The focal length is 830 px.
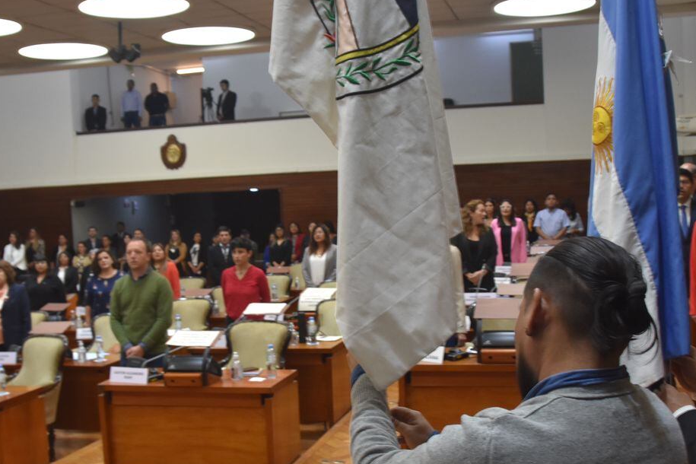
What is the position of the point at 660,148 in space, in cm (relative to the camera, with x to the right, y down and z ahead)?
(79, -21, 215)

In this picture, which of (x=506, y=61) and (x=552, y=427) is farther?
(x=506, y=61)

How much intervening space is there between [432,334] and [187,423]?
4.29m

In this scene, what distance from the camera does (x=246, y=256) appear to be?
8.03 metres

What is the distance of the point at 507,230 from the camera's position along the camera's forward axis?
12.2 meters

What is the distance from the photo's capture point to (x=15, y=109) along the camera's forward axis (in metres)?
18.6

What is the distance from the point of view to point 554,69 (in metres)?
16.4

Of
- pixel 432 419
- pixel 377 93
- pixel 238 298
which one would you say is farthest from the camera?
pixel 238 298

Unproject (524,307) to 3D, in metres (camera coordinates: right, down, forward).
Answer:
(0.28, 0.12, 1.33)

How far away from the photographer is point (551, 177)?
16.4m

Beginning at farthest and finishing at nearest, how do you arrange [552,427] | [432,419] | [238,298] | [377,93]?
[238,298], [432,419], [377,93], [552,427]

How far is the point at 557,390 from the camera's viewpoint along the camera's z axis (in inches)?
48.4

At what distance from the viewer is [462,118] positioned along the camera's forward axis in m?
16.8

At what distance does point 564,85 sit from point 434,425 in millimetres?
12400

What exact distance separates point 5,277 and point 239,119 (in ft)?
38.5

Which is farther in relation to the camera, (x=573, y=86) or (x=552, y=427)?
(x=573, y=86)

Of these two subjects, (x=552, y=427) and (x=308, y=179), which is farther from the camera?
(x=308, y=179)

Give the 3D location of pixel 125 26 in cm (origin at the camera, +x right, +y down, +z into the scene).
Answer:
(-291, -268, 1109)

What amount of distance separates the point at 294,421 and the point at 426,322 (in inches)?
177

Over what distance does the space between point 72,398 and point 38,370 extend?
671 mm

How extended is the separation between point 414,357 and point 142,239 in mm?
5127

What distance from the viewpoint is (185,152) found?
1793 cm

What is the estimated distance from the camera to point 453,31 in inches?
478
